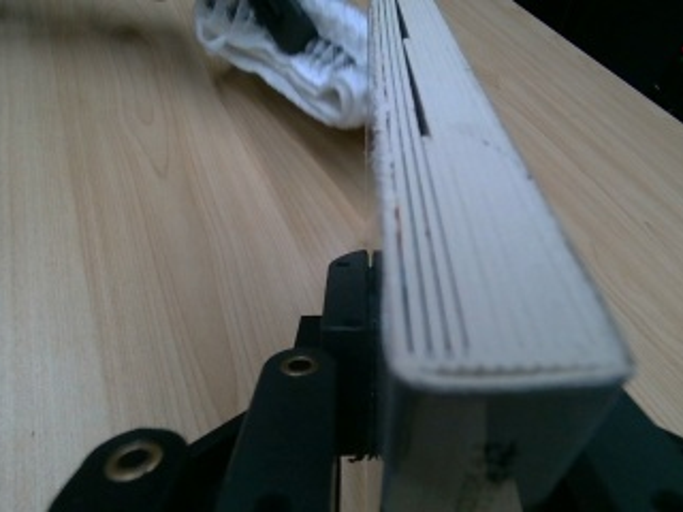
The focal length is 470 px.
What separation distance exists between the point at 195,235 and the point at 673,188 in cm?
35.1

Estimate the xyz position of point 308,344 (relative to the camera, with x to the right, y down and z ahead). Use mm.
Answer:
(-6, 17, 87)

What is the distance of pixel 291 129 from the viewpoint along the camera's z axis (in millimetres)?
300

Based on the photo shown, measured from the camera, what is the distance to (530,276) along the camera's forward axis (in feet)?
0.152

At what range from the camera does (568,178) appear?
0.325m

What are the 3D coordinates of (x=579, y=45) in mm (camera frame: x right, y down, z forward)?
(697, -616, 1317)

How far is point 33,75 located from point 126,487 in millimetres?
313

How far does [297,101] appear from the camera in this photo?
276 mm

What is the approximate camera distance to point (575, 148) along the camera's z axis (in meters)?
0.357

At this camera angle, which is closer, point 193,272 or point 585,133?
point 193,272

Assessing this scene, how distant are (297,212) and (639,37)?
1.480 m

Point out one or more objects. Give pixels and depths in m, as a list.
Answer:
- cloth (329,73): 0.253 m

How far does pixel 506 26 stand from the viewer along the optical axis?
0.511 metres

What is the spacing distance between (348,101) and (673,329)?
0.711 ft

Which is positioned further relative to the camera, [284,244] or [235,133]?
[235,133]

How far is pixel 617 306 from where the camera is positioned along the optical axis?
0.247m

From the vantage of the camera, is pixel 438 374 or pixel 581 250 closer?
pixel 438 374

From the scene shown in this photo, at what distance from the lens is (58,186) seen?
0.757ft
